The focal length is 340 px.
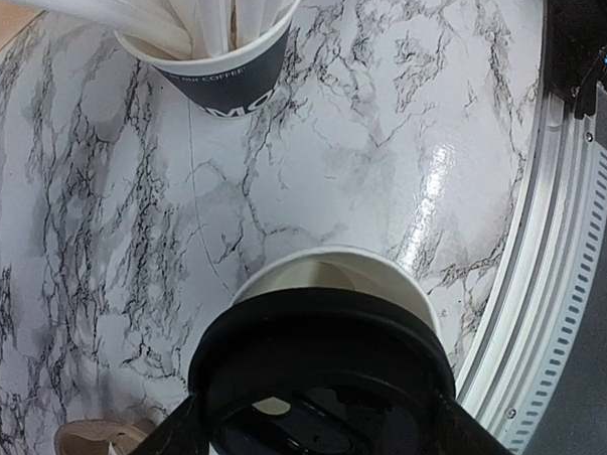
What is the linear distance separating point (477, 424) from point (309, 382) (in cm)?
4.4

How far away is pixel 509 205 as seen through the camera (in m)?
0.238

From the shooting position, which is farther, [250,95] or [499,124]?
[499,124]

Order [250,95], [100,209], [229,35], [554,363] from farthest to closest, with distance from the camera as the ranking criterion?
[554,363], [100,209], [250,95], [229,35]

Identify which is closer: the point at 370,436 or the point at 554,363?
the point at 370,436

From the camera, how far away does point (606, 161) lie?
25.0 cm

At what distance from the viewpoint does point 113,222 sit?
0.222 metres

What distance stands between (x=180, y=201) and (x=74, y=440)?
0.665 feet

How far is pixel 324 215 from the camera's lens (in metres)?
0.230

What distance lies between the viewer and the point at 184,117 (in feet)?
0.740

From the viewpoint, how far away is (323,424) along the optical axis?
0.285ft

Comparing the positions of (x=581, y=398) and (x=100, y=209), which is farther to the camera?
(x=581, y=398)

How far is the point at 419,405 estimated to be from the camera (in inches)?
2.91

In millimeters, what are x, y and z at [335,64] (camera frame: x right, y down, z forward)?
(23, -120, 232)

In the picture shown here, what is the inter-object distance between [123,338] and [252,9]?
230 mm

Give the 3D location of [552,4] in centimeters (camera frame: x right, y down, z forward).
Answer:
(26.6, -24.6, 24.5)

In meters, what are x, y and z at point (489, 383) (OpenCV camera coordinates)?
(0.157, 0.131, 0.237)

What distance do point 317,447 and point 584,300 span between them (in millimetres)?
307

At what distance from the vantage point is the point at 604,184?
24.9 centimetres

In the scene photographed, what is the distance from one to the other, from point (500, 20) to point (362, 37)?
147mm

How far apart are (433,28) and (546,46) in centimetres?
13.2

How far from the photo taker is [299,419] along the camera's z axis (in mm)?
89

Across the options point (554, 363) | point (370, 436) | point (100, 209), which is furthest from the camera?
point (554, 363)
